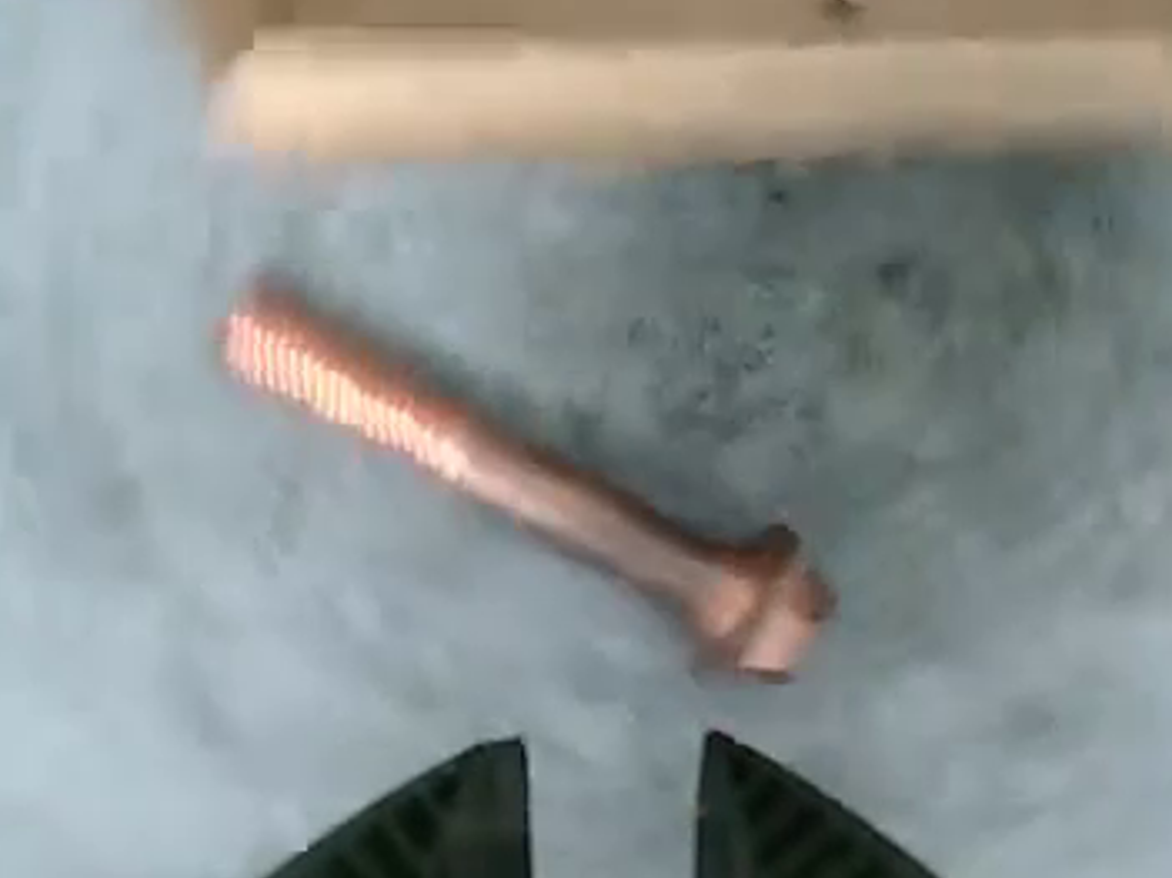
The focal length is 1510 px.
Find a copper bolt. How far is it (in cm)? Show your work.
Pixel: (749, 599)
Edges: (224, 352), (817, 628)
Apparent size = sqrt((817 - 224)**2 + (628 - 352)**2) = 654 px
True size ~ 6.7 cm
Distance = focal length * true size / apparent size = 1510 * 6.7 / 654 = 15.5 cm
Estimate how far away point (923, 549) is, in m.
0.160
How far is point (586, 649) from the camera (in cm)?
16.1
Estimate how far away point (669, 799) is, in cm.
16.9
